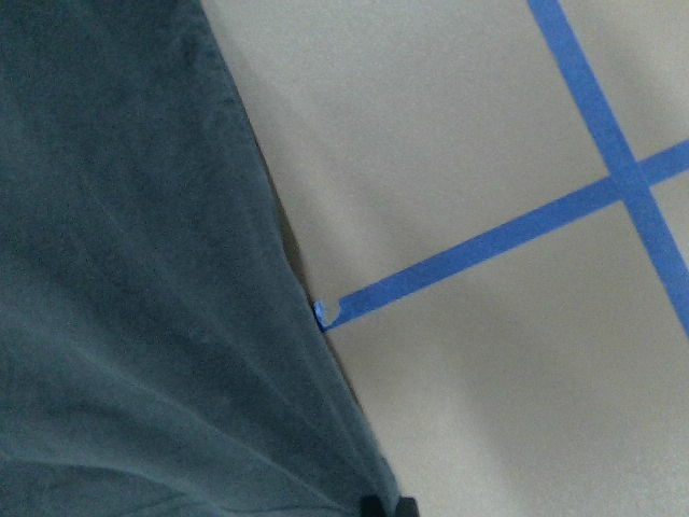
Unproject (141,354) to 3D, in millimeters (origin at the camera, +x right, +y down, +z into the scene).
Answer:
(-79, 38, 192)

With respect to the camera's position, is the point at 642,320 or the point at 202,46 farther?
the point at 202,46

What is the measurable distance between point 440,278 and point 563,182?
0.06 metres

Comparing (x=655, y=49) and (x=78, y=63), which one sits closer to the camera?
(x=655, y=49)

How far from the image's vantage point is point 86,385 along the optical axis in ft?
0.66

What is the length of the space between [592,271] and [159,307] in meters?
0.17

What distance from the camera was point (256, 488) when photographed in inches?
7.29

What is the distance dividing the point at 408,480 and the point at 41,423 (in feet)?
0.50

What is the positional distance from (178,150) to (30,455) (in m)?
0.14

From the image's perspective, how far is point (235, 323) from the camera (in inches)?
7.51

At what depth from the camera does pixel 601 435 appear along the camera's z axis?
0.19 m

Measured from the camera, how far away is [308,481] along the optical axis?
17.1 cm

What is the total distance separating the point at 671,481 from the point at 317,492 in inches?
5.25

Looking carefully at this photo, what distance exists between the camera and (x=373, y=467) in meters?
0.16

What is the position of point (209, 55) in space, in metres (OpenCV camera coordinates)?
(-0.057, -0.084, 0.207)

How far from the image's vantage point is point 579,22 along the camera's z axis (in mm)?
186

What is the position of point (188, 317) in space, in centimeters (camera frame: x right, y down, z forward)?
(-6.1, 2.4, 19.4)

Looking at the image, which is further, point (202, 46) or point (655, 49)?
point (202, 46)

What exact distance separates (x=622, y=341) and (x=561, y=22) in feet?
0.40

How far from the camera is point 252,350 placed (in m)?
0.19

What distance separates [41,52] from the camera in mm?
204
